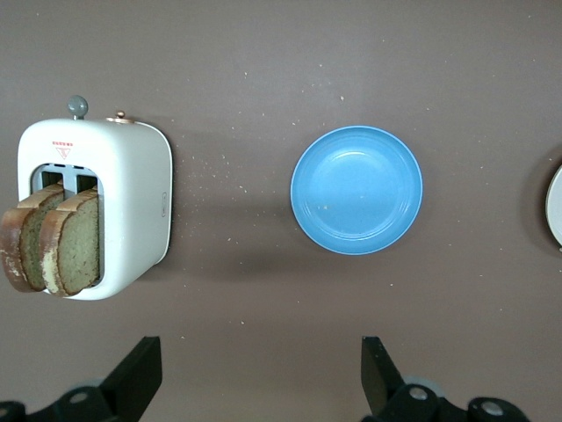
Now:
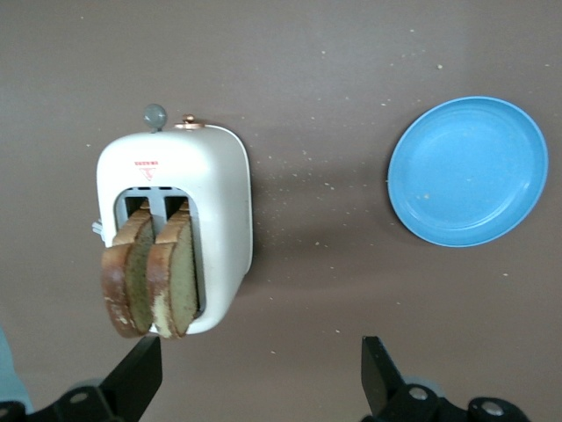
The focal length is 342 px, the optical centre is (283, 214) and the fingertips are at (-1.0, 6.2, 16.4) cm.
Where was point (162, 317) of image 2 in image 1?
[50, 272]
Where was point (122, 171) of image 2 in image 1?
[40, 148]
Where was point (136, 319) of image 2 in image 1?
[30, 274]
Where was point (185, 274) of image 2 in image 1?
[84, 242]
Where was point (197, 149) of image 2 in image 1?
[109, 137]
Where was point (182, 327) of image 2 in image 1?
[72, 286]
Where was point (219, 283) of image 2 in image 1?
[118, 256]
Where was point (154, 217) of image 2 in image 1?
[66, 191]
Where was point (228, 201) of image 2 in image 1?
[138, 187]
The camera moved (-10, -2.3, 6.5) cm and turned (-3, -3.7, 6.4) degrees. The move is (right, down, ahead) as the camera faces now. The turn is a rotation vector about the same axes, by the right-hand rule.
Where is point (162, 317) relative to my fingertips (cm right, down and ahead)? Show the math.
In image 1: (50, 272)
Lens distortion: small
Without the rotation = (50, 272) rotated by (3, 3.7, -6.4) degrees = (89, 275)
Disparity in x = 89 - 162 = -73 px
Pixels from centre = 89 - 283 = -194 px
Depth = (focal length * move right - pixels from centre * move ahead) / disparity = (342 * (-10) - (-194) * 6.5) / (-73) = (-3420 - (-1261)) / (-73) = -2159 / (-73) = 29.6 cm
Right of the camera ≈ -10.6 cm
Down from the camera ≈ 9.0 cm
Offset = (right, down, depth) - fingertips = (-10.6, 9.0, 29.6) - (-1.0, 6.2, 16.4) = (-9.6, 2.8, 13.2) cm
Would closing now pinch that exact spot? no
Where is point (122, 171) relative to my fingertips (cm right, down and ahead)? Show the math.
In image 1: (40, 148)
Lens distortion: small
Without the rotation = (40, 148) rotated by (3, 3.7, -6.4) degrees = (63, 158)
Disparity in x = 63 - 122 = -59 px
Pixels from centre = 63 - 283 = -220 px
Depth = (focal length * move right - pixels from centre * move ahead) / disparity = (342 * (-10) - (-220) * 6.5) / (-59) = (-3420 - (-1430)) / (-59) = -1990 / (-59) = 33.7 cm
Right of the camera ≈ -16.1 cm
Down from the camera ≈ -4.3 cm
Offset = (right, down, depth) - fingertips = (-16.1, -4.3, 33.7) - (-1.0, 6.2, 16.4) = (-15.1, -10.5, 17.3) cm
Would closing now pinch that exact spot? no
